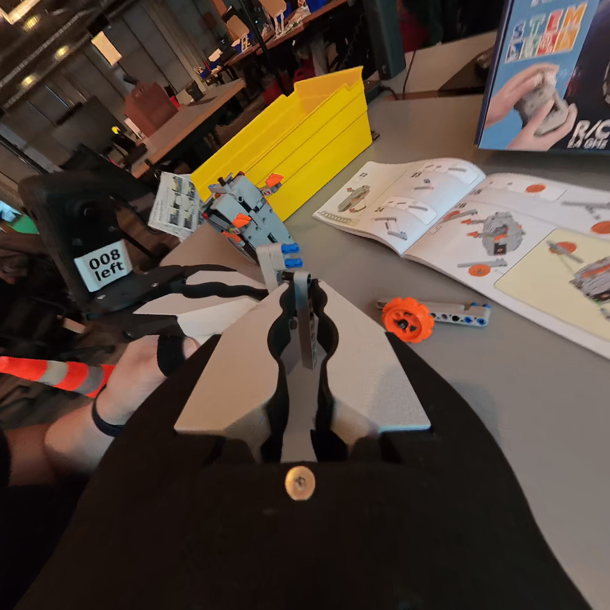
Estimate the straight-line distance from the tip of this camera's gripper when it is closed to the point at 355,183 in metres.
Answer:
0.30

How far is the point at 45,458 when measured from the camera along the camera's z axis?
29.3 centimetres

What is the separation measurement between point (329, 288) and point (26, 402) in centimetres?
348.9

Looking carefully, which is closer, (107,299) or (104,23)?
(107,299)

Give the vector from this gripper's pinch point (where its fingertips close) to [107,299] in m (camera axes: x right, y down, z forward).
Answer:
(-0.144, 0.009, 0.036)

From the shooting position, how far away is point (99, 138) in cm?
470.9

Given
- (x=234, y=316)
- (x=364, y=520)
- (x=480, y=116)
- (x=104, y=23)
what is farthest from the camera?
(x=104, y=23)

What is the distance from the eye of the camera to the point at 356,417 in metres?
0.07

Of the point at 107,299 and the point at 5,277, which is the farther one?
the point at 5,277

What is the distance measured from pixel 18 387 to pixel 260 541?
380.6cm

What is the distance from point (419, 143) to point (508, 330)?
30.9cm

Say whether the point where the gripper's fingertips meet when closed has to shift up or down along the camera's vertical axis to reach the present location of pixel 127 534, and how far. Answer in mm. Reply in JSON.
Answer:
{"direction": "down", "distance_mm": 52}

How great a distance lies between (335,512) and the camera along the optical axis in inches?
1.82

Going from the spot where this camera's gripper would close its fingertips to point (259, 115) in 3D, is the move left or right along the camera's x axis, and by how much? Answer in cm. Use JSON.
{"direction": "left", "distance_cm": 8.7}

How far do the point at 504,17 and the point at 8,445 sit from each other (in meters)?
0.63

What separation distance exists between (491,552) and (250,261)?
405 millimetres

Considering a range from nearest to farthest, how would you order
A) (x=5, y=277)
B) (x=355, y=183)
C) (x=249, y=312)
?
(x=249, y=312) → (x=355, y=183) → (x=5, y=277)

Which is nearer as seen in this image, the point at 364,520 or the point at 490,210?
the point at 364,520

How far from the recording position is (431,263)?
23.3 centimetres

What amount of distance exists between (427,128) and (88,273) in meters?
0.46

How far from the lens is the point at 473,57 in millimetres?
428

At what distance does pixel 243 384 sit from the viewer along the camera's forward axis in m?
0.07

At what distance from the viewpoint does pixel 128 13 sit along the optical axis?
4939 mm

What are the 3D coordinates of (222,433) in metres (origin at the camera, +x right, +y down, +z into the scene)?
(-0.020, 0.032, 0.063)

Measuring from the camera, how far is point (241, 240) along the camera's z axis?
327 millimetres

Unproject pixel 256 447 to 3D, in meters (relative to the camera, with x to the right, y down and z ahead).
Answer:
(-0.014, 0.041, 0.074)

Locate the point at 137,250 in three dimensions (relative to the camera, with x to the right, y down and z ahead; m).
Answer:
(-2.131, -0.689, 3.253)
